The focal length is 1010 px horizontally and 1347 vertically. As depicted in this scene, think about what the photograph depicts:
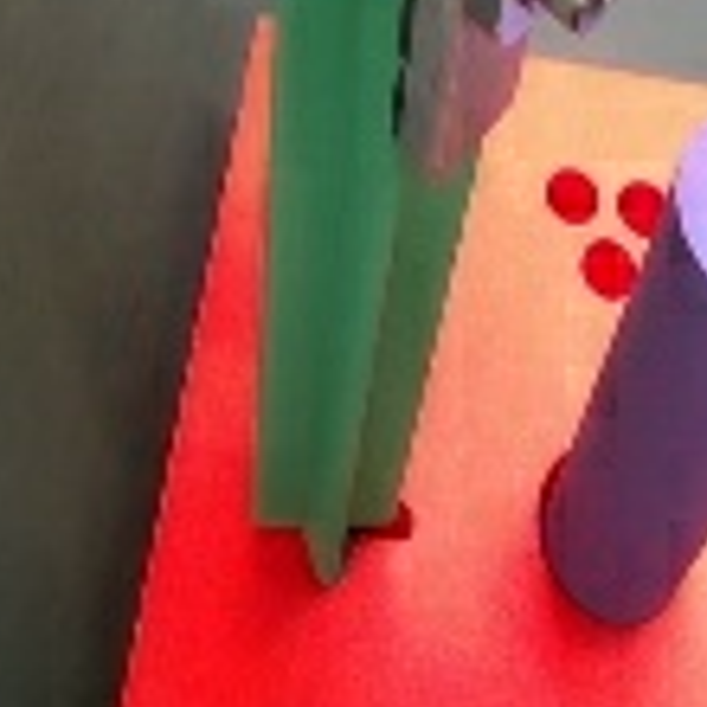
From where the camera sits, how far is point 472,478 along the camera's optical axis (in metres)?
0.253

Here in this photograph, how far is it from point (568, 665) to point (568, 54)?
195mm

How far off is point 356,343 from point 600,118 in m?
0.151

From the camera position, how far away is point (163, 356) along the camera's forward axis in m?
0.297

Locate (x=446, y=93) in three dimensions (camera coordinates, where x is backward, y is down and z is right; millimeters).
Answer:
(-120, -23, 11)

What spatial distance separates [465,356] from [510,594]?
0.158ft

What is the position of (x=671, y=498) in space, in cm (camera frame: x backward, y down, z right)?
(-19.8, 2.0, 6.0)

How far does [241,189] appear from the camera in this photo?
281mm

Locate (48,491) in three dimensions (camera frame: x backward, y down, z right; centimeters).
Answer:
(-26.1, 2.7, -7.9)

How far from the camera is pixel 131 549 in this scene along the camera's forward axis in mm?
280

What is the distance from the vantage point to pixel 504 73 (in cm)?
12.5

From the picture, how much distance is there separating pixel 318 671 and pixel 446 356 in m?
0.070

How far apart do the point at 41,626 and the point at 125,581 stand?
0.028m

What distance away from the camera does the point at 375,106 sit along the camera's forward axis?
142 mm

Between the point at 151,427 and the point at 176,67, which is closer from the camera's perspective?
the point at 151,427

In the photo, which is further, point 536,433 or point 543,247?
point 543,247

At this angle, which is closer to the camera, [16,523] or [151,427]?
[16,523]

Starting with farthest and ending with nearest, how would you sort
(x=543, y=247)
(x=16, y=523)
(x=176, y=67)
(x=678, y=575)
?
(x=176, y=67) > (x=543, y=247) > (x=16, y=523) > (x=678, y=575)

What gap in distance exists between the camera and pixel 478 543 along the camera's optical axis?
0.247 m

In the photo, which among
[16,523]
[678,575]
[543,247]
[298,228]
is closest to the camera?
[298,228]

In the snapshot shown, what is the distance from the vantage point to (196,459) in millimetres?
250

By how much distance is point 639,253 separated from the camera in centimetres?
28.0

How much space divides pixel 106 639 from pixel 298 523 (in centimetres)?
6.9
